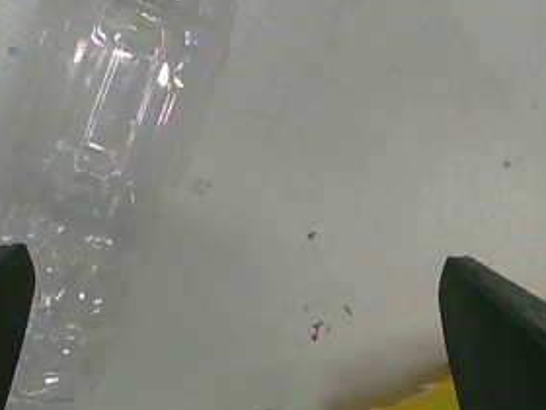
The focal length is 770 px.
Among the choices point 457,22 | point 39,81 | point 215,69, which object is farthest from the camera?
point 457,22

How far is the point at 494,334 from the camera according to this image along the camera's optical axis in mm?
118

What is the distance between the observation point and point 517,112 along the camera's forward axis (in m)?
0.34

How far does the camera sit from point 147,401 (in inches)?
12.33

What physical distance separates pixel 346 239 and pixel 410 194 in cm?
3.5

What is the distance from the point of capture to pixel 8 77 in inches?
10.66

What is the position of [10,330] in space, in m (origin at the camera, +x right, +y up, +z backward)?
(-0.049, -0.023, -0.142)

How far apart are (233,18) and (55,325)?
136 mm

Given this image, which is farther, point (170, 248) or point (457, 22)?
point (457, 22)

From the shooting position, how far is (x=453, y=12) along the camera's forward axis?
0.32 meters

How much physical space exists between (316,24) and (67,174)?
0.11 meters

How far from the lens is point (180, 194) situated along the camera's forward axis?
0.30 meters

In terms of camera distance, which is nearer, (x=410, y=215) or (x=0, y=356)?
(x=0, y=356)

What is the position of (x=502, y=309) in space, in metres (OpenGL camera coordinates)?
(0.034, -0.015, -0.114)

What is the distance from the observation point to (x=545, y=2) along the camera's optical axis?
33.6 cm

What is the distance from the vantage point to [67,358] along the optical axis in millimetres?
298

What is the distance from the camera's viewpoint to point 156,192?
296 mm

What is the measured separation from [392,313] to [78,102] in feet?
0.54

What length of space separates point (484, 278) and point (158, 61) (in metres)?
0.19

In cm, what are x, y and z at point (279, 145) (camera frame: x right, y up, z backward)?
(0.3, 2.4, -30.9)

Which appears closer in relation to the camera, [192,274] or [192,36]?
[192,36]

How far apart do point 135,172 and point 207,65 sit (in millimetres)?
49

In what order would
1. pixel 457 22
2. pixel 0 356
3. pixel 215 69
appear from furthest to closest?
1. pixel 457 22
2. pixel 215 69
3. pixel 0 356
